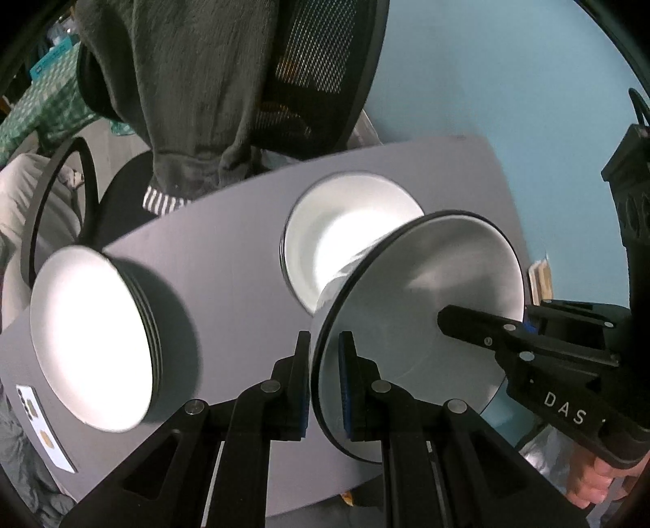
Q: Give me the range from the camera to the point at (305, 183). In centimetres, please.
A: 22.8 cm or so.
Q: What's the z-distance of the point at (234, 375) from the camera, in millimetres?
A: Roughly 208 mm from the viewpoint.
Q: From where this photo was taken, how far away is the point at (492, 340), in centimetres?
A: It's about 10.0 cm away.
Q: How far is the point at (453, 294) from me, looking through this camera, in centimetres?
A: 13.2 cm or so.
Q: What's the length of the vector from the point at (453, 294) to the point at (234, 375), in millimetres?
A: About 195 mm.
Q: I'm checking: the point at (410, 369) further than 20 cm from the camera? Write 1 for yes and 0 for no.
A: 0
